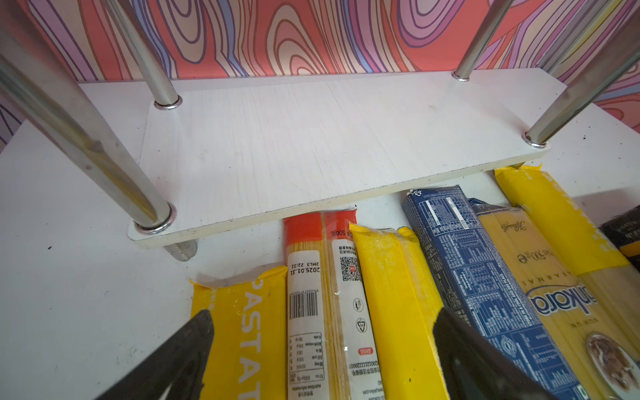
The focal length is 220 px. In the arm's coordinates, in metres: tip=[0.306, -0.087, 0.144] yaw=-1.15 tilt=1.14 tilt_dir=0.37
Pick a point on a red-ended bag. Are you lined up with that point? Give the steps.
Red-ended bag: at (304, 277)
Going straight down, the gripper lands at: (305, 353)
Error right in the picture ~ -0.003 m
Error up in the picture ~ 0.057 m
Picture right, in the arm's axes = (cos(yaw), sin(yaw)) = (cos(-1.15), sin(-1.15)) = (0.408, -0.913)
Picture up, in the arm's axes = (-sin(yaw), cos(yaw)) = (0.913, 0.408)
Move = error right * picture right + error up * picture up = -0.003 * (0.408, -0.913) + 0.057 * (0.913, 0.408) = (0.051, 0.026) m
New position = tip + move = (0.306, -0.087) + (0.051, 0.026) = (0.357, -0.061) m
Length of the move = sqrt(0.051**2 + 0.026**2) = 0.057 m
Lined up (within 0.02 m)? 0.057 >= 0.02, so no
